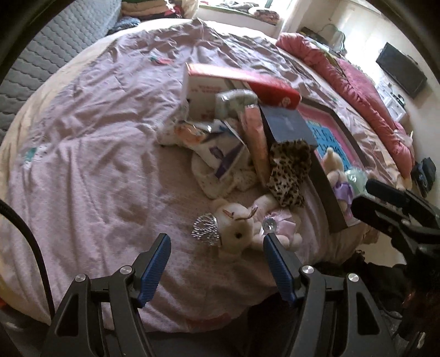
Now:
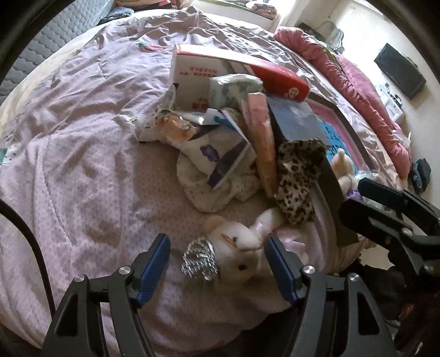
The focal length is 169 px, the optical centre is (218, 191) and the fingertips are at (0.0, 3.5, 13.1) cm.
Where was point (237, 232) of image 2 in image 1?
[235, 208]
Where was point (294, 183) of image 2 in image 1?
[282, 174]
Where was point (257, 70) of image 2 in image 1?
[254, 85]
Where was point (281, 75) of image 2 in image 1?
[275, 88]
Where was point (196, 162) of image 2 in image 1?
[206, 160]
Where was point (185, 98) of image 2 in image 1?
[196, 110]
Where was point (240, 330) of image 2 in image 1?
[245, 306]
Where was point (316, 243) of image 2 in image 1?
[309, 229]
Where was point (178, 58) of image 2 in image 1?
[190, 78]
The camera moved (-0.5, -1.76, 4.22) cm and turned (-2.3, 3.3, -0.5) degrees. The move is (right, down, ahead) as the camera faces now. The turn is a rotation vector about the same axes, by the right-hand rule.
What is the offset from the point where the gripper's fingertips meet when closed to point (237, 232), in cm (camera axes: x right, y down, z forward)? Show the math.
In image 1: (235, 208)
Lens distortion: small
Corrected for the turn = (235, 208) rotated by (2.3, -3.3, 0.5) degrees = (225, 201)
Parallax in y = 201 - 232 = -31 px
Pixels from centre = 201 - 191 = 10 px
Depth = (focal length * move down - pixels from centre * move ahead) / parallax = (169 * (-1.76) - 10 * 4.22) / (-31) = (-297.44 - 42.2) / (-31) = -339.64 / (-31) = 11.0 cm
Right of the camera = (x - centre x) * depth / focal length = (237 - 218) * 11.0 / 169 = 1.2 cm
Down from the camera = (y - centre y) * depth / focal length = (232 - 191) * 11.0 / 169 = 2.7 cm
Offset = (right, down, depth) - fingertips = (1.2, 2.7, 11.0) - (0.0, 3.5, 13.1) = (1.2, -0.8, -2.1) cm
Between the fingers? maybe
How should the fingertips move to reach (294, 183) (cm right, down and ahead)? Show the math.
In image 1: (282, 174)
Lens distortion: small
Corrected for the turn = (282, 174) rotated by (2.3, -3.3, 0.5) degrees = (272, 168)
Parallax in x = 272 - 294 = -22 px
Pixels from centre = 272 - 218 = 54 px
Depth = (focal length * move right - pixels from centre * move ahead) / parallax = (169 * (-0.5) - 54 * 4.22) / (-22) = (-84.5 - 227.88) / (-22) = -312.38 / (-22) = 14.2 cm
Right of the camera: about 6.9 cm
Down from the camera: about -0.8 cm
Offset = (right, down, depth) - fingertips = (6.9, -0.8, 14.2) - (0.0, 3.5, 13.1) = (6.9, -4.3, 1.1) cm
Between the fingers? no
